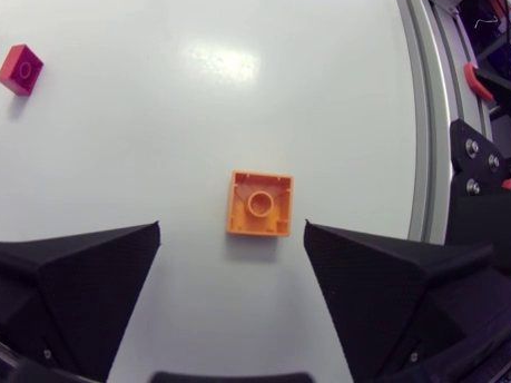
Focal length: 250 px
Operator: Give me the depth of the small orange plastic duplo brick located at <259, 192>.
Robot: approx. 12.7 cm
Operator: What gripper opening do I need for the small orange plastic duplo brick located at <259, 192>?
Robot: approx. 3.3 cm
